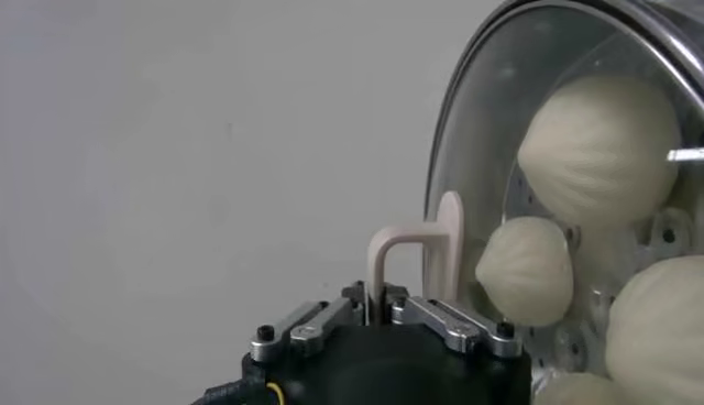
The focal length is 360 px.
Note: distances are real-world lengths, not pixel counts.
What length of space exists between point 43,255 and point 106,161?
6.61 inches

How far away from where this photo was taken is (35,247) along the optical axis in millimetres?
517

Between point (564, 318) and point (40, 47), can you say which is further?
point (40, 47)

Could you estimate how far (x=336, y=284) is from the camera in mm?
523

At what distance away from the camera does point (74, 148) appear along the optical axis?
0.507 m

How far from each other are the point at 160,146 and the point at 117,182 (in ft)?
0.268

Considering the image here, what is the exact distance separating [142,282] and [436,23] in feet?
1.806

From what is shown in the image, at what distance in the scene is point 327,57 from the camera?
1.619 feet

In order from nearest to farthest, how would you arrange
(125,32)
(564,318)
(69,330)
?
(564,318)
(125,32)
(69,330)

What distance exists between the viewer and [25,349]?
0.525 m

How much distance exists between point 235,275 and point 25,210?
0.317 m

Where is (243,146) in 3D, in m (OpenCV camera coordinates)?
(-0.156, -0.082, 0.502)

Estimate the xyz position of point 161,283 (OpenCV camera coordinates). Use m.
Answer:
(-0.280, 0.111, 0.517)

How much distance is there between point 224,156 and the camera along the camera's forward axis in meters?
0.503

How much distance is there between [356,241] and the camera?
518mm

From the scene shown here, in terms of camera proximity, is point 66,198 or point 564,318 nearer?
point 564,318

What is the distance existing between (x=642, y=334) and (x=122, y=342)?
0.614 meters

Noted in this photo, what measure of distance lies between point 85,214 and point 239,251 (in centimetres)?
22.8

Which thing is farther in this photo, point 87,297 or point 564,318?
point 87,297

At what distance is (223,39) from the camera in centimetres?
48.4

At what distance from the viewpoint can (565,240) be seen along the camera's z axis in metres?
0.232

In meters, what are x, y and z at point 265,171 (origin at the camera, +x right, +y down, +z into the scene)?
(-0.126, -0.049, 0.506)

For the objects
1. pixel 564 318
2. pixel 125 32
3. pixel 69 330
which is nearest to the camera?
pixel 564 318
